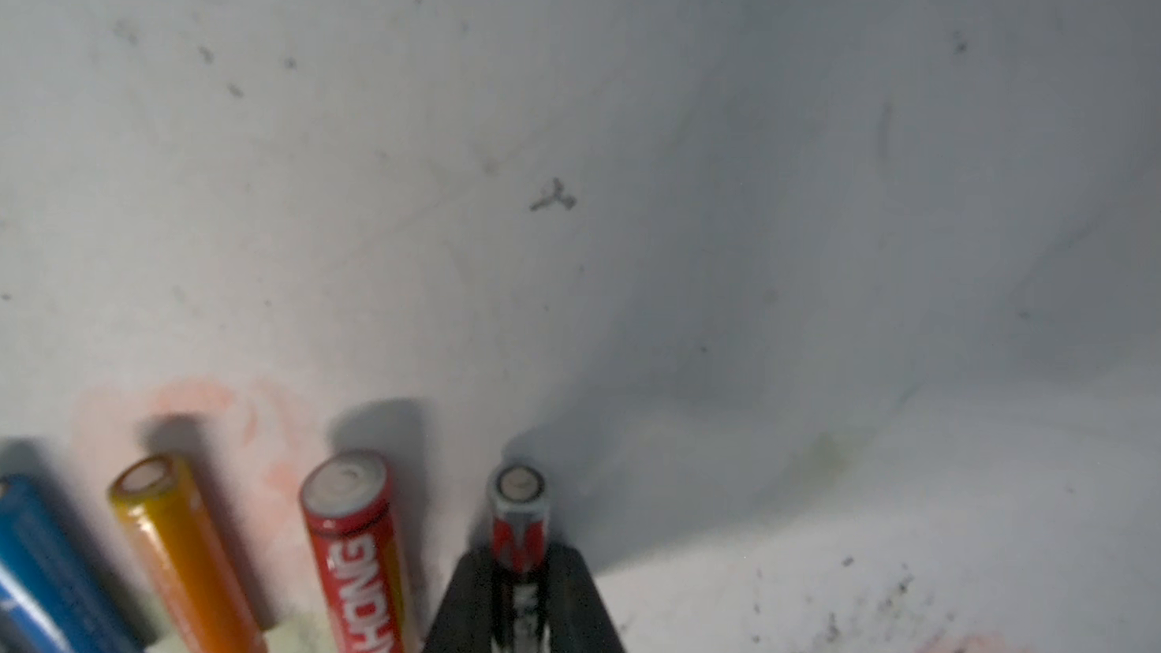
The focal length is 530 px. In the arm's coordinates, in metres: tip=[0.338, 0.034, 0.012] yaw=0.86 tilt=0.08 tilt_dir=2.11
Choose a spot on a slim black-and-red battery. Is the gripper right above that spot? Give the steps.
Slim black-and-red battery: at (516, 516)
Spot straight below the gripper: (506, 567)
Error right in the picture ≈ 0.001 m
Error up in the picture ≈ 0.019 m
Picture right, in the arm's axes = (cos(yaw), sin(yaw)) = (cos(0.86), sin(0.86)) = (0.652, 0.758)
Picture up, in the arm's axes = (-sin(yaw), cos(yaw)) = (-0.758, 0.652)
Move = error right * picture right + error up * picture up = 0.001 * (0.652, 0.758) + 0.019 * (-0.758, 0.652) = (-0.014, 0.013) m
Goal = tip + move = (0.338, 0.034) + (-0.014, 0.013) = (0.324, 0.047) m
Length of the move = sqrt((-0.014)^2 + 0.013^2) = 0.019 m
Lined up (within 0.02 m)? 0.019 < 0.02, so yes
